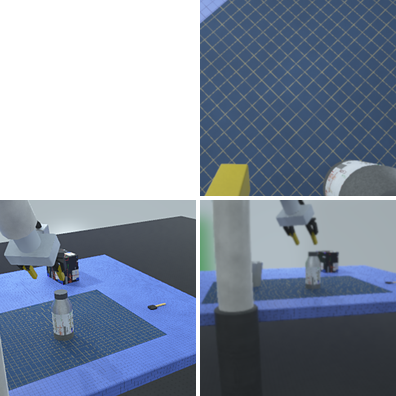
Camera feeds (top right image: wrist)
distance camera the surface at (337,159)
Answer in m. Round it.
About 0.22 m.

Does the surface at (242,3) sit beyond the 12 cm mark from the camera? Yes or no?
Yes.

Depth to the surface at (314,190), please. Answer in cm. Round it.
About 21 cm.

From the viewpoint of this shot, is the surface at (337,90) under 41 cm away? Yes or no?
Yes.

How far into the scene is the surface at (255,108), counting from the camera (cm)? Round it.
About 23 cm.

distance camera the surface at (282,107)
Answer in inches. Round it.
About 9 in.

